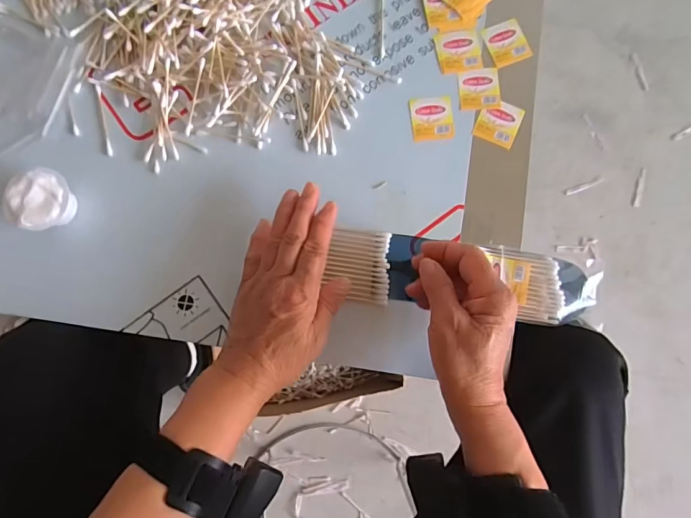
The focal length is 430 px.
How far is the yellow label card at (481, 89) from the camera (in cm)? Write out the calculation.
Edges: (458, 89), (500, 89)
Actual size ≈ 4.1 cm
Size in pixels = 500 - 458 = 42 px
Distance = focal length * actual size / size in pixels = 430 * 4.1 / 42 = 42.0 cm
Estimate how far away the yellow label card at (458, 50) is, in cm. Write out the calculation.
Edges: (435, 50), (482, 50)
Actual size ≈ 4.6 cm
Size in pixels = 482 - 435 = 47 px
Distance = focal length * actual size / size in pixels = 430 * 4.6 / 47 = 42.1 cm
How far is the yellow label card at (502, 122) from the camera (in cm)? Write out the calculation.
Edges: (477, 114), (518, 130)
Actual size ≈ 4.2 cm
Size in pixels = sqrt((518 - 477)^2 + (130 - 114)^2) = 44 px
Distance = focal length * actual size / size in pixels = 430 * 4.2 / 44 = 41.0 cm
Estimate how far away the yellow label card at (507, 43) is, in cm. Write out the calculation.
Edges: (497, 23), (515, 63)
Actual size ≈ 4.3 cm
Size in pixels = sqrt((515 - 497)^2 + (63 - 23)^2) = 44 px
Distance = focal length * actual size / size in pixels = 430 * 4.3 / 44 = 42.0 cm
